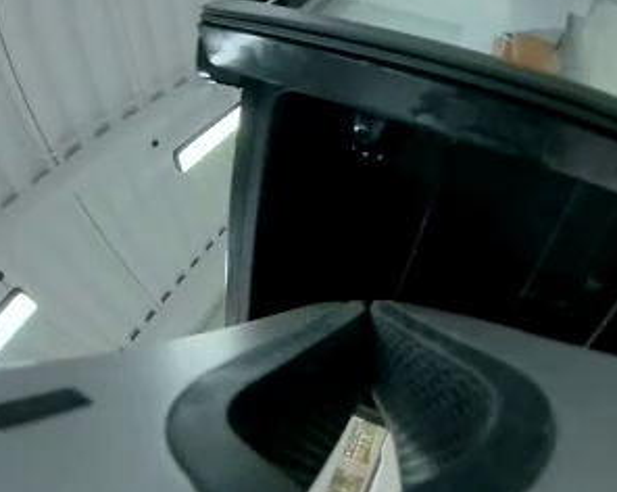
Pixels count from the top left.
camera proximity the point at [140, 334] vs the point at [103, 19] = the point at [103, 19]
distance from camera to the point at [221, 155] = 2.96 m
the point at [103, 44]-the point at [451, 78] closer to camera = the point at [451, 78]
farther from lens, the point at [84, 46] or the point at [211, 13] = the point at [84, 46]
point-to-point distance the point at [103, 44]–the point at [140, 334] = 2.48 m
